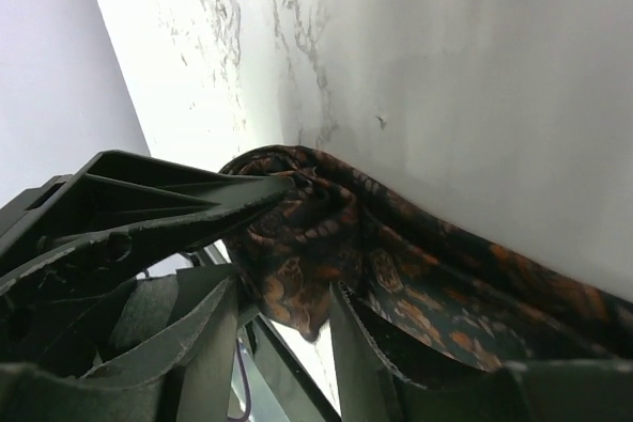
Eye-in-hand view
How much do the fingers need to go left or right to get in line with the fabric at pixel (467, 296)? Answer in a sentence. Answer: Measured sideways from the fingers, the position of the fabric is 5.2 centimetres to the right.
